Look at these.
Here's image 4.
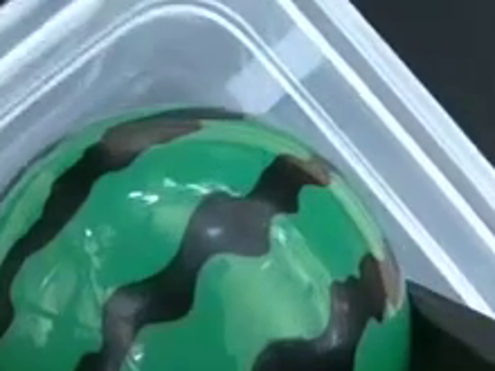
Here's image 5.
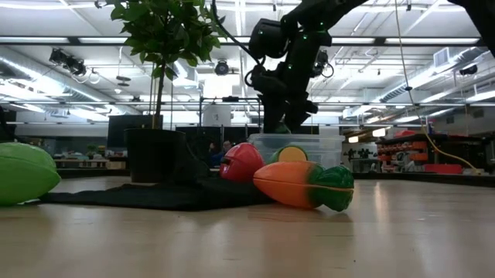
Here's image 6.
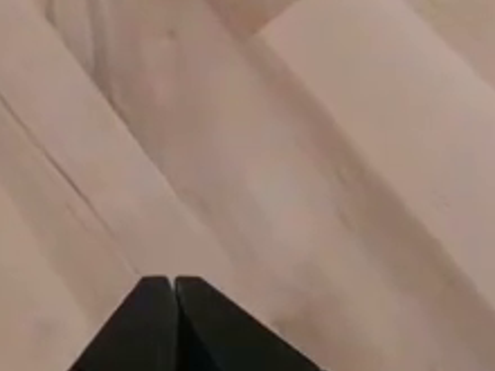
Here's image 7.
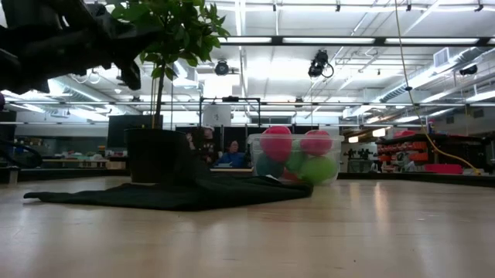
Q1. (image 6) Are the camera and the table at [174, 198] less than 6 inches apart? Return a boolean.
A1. false

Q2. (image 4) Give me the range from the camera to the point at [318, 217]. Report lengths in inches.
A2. 3.4 inches

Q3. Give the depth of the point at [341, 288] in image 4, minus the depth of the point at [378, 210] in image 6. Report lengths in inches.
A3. -5.4 inches

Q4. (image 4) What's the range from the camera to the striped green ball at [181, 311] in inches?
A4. 3.1 inches

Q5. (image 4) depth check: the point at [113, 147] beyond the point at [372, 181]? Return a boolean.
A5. false

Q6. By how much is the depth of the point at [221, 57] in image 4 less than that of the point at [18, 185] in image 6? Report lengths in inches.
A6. 3.9 inches

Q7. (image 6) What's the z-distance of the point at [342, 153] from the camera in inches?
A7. 9.0 inches

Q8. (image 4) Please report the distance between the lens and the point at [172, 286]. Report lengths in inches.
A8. 3.1 inches

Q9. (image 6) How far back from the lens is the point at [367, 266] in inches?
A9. 8.6 inches

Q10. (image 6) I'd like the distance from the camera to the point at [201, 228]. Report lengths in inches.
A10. 8.9 inches

